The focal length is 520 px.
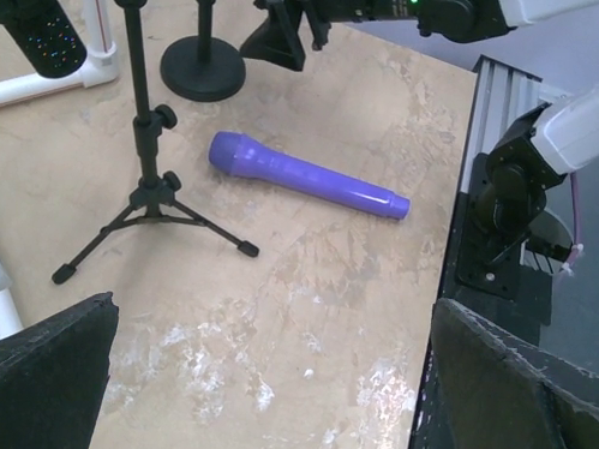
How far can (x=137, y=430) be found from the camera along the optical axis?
0.443 metres

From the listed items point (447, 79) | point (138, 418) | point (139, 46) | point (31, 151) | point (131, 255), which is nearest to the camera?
point (139, 46)

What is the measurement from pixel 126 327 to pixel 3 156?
24.4cm

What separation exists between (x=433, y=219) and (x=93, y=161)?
0.400m

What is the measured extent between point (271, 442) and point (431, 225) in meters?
0.307

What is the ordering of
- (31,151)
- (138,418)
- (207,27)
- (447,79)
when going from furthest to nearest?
(447,79) > (207,27) > (31,151) > (138,418)

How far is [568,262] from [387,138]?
0.266 meters

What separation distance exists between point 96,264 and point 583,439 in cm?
50.7

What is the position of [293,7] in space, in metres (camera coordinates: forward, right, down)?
(0.490, -0.006, -0.206)

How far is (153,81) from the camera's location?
0.654 m

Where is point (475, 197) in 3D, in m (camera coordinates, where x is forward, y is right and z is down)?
(0.620, 0.213, -0.032)

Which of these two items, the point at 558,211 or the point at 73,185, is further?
the point at 558,211

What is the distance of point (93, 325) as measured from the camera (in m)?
0.128

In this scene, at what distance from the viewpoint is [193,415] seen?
0.457 metres

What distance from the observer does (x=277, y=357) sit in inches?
19.62

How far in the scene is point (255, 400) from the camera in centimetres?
47.3

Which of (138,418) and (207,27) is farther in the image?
(207,27)

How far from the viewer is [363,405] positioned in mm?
489

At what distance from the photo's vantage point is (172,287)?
0.516m

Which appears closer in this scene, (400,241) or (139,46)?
(139,46)

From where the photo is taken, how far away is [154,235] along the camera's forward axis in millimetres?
543

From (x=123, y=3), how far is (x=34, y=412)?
0.272 metres

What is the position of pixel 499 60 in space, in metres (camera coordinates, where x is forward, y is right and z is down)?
(0.786, 0.307, -0.251)
